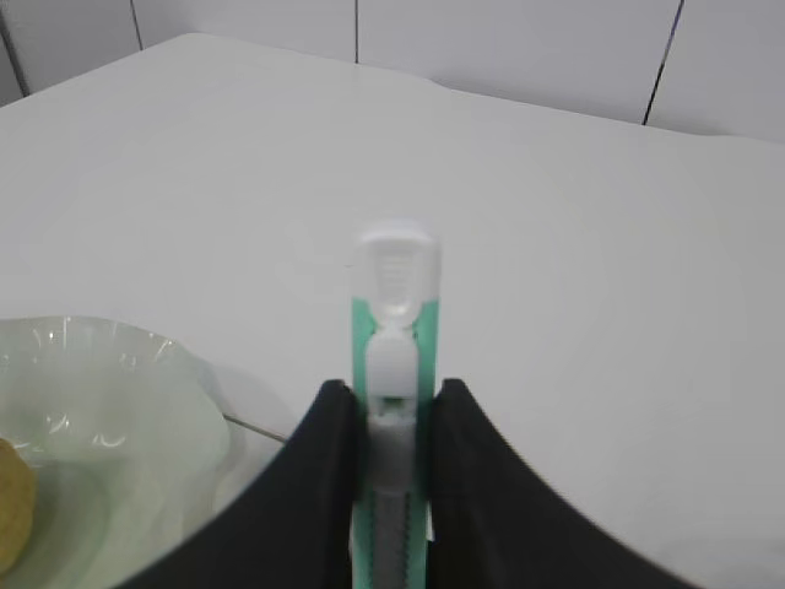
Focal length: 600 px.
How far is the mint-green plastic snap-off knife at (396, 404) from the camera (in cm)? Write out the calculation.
Physical size ≈ 1.3 cm
Edges: (358, 404), (429, 404)
Apparent size = 429 - 358 = 71 px
Depth = focal length · physical size / apparent size = 600 · 1.3 / 71 = 11.0 cm
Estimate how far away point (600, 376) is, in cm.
40.1
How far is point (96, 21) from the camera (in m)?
1.009
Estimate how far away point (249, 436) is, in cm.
36.1
